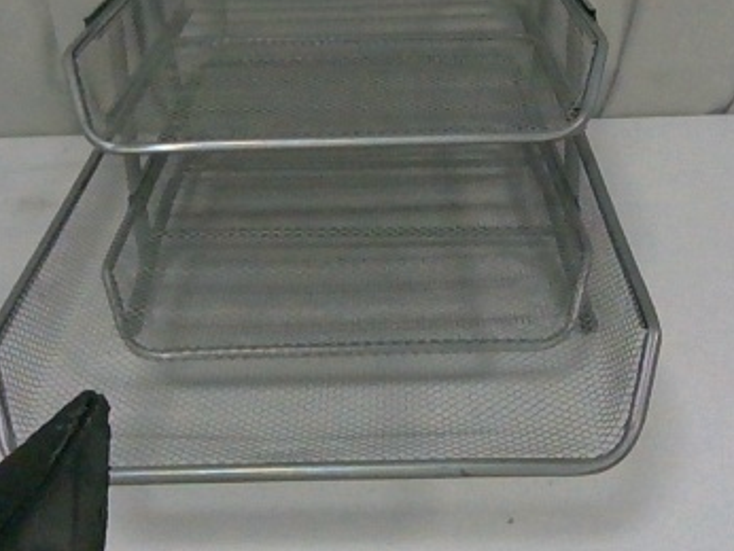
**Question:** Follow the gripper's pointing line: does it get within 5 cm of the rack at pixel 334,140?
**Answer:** no

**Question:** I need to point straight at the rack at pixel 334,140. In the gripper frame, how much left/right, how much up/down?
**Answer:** Shift 1.8 cm left and 10.0 cm down.

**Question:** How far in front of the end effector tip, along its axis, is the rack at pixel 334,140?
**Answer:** Around 27.7 cm to go.

